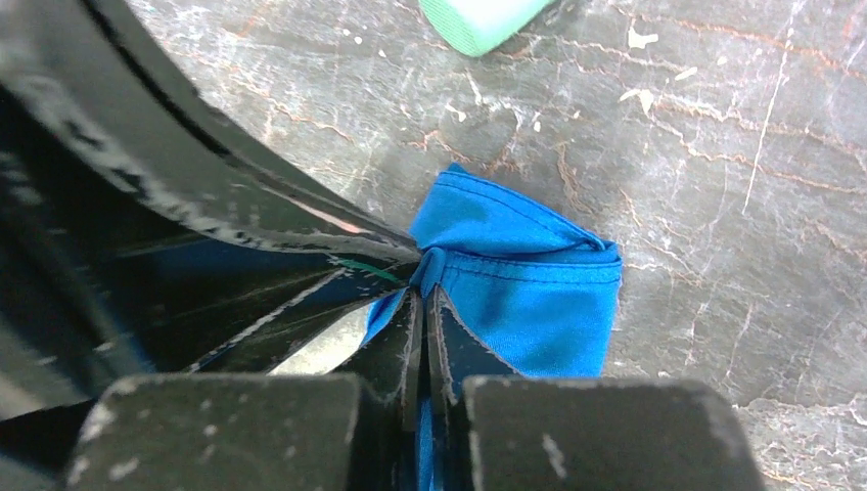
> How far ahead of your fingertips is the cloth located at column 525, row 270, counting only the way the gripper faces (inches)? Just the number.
0.5
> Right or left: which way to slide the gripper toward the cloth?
right
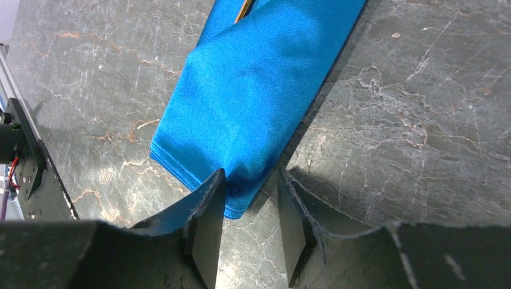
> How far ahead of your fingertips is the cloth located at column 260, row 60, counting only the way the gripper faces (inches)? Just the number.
1.6
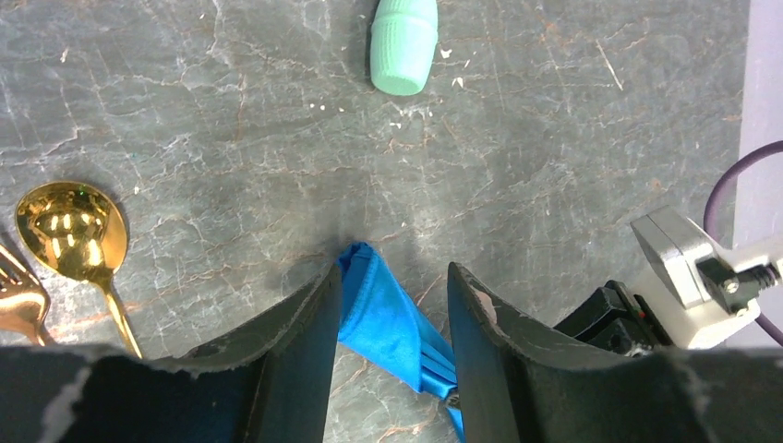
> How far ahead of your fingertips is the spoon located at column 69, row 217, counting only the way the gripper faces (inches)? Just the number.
1.5
